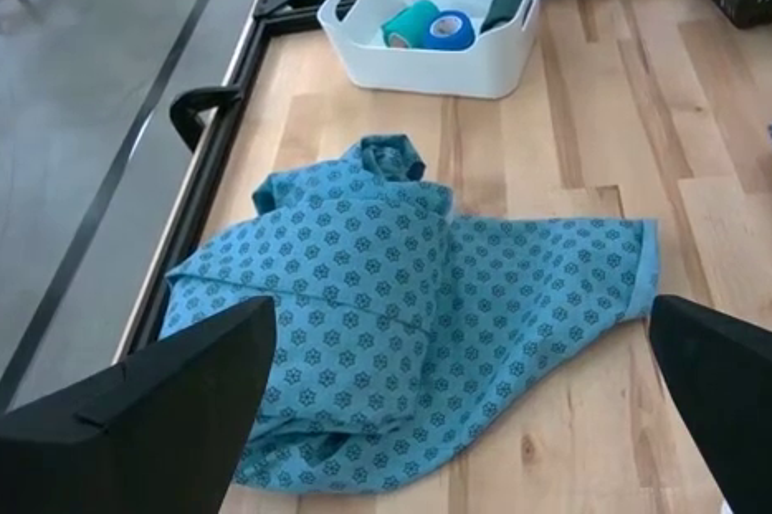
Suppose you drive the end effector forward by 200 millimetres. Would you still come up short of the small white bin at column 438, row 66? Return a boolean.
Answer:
True
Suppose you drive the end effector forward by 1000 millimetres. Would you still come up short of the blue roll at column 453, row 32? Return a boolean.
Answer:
False
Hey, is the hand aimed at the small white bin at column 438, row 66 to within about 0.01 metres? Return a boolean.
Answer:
False
